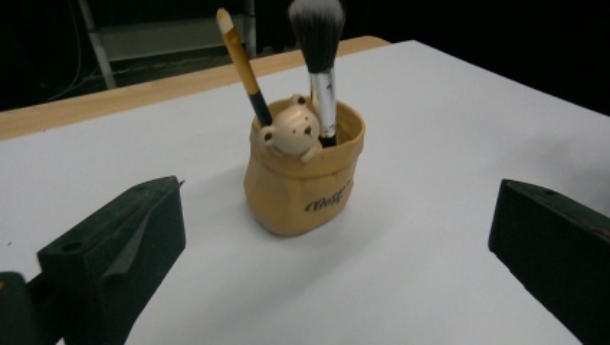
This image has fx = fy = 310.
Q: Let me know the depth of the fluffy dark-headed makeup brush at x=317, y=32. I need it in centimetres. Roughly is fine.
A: 14 cm.
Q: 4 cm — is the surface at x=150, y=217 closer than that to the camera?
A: No.
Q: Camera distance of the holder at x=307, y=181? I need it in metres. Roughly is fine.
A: 0.20 m.
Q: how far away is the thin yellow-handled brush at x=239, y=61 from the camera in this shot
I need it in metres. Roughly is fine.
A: 0.15 m.
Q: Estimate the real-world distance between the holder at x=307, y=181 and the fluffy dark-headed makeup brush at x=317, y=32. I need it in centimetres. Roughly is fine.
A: 9 cm.
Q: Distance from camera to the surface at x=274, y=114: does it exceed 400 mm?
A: No.
